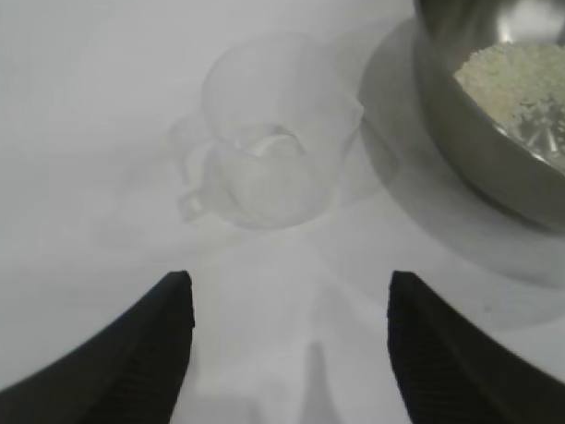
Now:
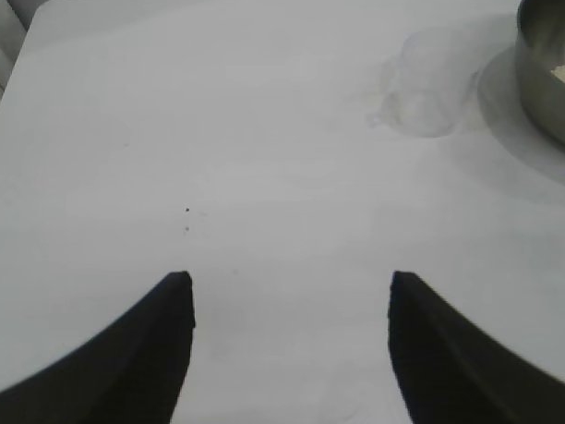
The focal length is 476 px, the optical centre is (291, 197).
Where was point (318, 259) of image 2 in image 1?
out of view
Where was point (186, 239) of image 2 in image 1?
out of view
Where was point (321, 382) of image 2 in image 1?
out of view
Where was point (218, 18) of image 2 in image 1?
out of view
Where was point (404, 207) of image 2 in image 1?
[267, 397]
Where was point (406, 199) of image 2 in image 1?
[268, 378]
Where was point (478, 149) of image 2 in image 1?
[377, 235]
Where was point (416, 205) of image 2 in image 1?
[288, 387]
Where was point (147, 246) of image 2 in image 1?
out of view
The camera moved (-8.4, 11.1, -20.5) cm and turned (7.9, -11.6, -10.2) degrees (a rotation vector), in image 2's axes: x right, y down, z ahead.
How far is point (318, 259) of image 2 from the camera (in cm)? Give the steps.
In image 1: out of view, so can't triangulate
Depth by eye ~ 38.1 cm
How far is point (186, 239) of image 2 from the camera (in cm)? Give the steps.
In image 1: out of view, so can't triangulate
Depth by eye ~ 39.5 cm
